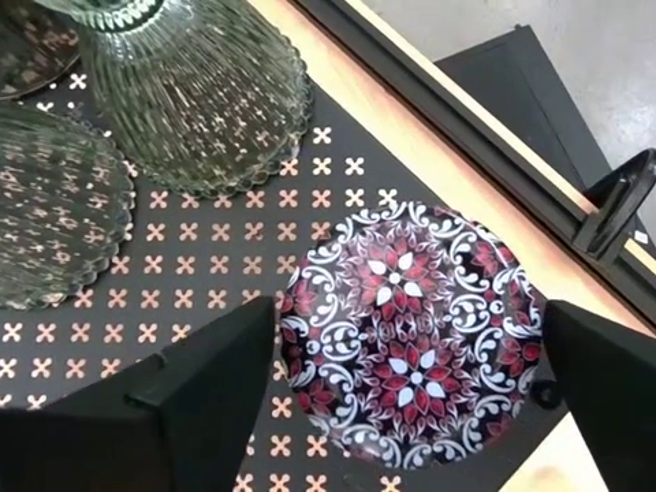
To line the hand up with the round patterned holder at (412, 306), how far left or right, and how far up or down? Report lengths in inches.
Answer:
left by 0.1 inches; up by 0.3 inches
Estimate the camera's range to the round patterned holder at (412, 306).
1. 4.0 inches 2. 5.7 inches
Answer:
1.
